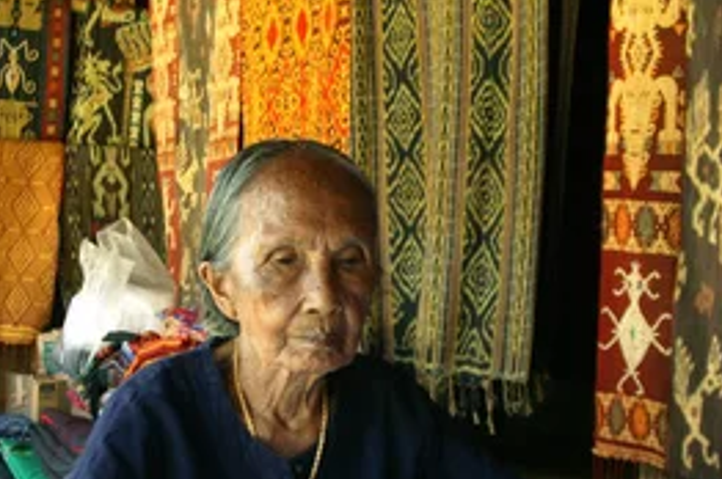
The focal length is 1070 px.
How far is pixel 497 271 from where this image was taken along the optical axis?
9.89 feet

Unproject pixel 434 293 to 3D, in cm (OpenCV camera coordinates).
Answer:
(21, 16, 318)

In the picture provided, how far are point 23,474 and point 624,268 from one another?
6.90 feet

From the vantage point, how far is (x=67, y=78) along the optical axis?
5.51 metres

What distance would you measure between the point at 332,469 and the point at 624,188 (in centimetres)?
149

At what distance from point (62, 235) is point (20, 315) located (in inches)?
18.3

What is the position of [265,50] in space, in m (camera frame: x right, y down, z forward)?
(-0.36, -0.70, 4.03)

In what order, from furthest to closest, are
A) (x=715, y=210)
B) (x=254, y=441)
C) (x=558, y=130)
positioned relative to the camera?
1. (x=558, y=130)
2. (x=715, y=210)
3. (x=254, y=441)

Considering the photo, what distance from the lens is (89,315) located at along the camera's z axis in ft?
14.4

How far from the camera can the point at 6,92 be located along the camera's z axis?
17.6 feet

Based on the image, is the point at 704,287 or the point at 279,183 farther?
the point at 704,287

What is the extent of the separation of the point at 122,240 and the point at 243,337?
3367 mm

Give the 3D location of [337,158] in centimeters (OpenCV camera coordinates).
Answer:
(-4, -12, 156)

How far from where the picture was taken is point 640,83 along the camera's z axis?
2691 millimetres

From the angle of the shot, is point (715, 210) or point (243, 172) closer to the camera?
point (243, 172)

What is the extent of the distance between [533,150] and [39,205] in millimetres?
3257

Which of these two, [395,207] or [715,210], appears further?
[395,207]

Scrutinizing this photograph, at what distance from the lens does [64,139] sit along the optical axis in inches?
217

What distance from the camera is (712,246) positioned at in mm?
2525

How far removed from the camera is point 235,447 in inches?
55.3

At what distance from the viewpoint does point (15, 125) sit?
17.7 feet

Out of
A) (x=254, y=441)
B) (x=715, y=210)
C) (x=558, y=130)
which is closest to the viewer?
(x=254, y=441)

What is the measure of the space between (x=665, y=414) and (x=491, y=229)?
723 mm
